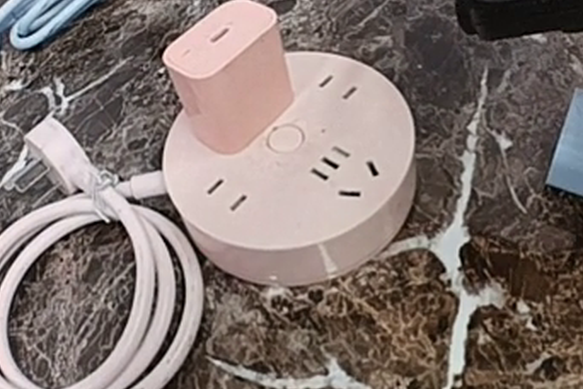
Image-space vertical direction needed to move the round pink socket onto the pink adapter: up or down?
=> up
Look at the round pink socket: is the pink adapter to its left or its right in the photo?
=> left
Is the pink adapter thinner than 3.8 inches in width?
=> yes
